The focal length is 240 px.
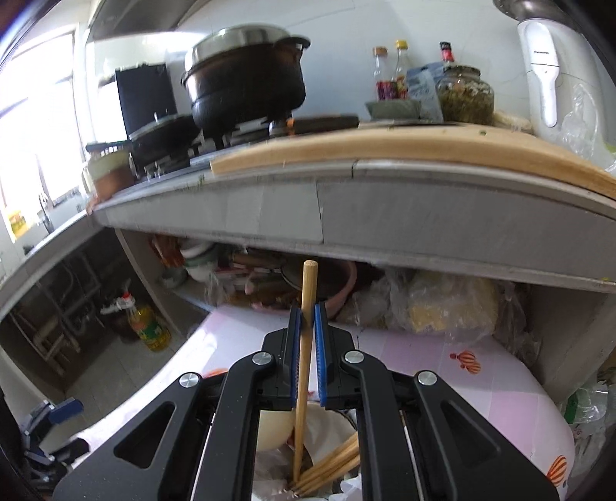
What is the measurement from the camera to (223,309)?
491 millimetres

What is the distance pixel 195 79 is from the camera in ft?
1.133

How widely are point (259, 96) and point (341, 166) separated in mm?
338

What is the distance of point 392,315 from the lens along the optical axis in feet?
1.500

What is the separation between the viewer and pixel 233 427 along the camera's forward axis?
0.049m

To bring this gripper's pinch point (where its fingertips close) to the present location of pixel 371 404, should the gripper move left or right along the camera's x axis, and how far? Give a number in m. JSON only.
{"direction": "right", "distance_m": 0.018}

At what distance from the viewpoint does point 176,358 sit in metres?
0.398

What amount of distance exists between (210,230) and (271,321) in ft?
0.764

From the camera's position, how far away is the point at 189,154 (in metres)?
0.784

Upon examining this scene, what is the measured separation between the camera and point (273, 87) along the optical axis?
1.229ft

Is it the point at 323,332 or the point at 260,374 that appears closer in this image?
the point at 260,374

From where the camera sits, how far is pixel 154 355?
0.992 meters

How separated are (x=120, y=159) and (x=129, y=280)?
741mm

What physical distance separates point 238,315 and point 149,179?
431 millimetres

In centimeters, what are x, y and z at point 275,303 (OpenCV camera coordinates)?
(-6.7, 10.8, 51.5)

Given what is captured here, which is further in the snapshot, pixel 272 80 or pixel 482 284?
pixel 272 80

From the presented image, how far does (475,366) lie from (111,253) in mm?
1761

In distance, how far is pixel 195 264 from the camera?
0.738 m

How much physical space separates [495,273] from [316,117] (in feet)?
0.804

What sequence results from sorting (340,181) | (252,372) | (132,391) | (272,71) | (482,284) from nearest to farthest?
(252,372) < (340,181) < (482,284) < (272,71) < (132,391)

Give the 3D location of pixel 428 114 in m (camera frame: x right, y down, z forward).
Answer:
(0.270, -0.307, 0.400)

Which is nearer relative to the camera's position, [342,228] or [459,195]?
[459,195]

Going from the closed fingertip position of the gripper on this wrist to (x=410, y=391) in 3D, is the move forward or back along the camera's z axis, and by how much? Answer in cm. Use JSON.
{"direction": "back", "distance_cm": 6.3}

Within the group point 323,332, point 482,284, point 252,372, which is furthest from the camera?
point 482,284

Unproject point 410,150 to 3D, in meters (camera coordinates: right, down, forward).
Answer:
(0.074, -0.073, 0.142)

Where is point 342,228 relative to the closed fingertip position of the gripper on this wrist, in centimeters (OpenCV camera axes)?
(2.9, -5.8, 6.0)

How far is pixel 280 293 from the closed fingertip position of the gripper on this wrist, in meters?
0.424
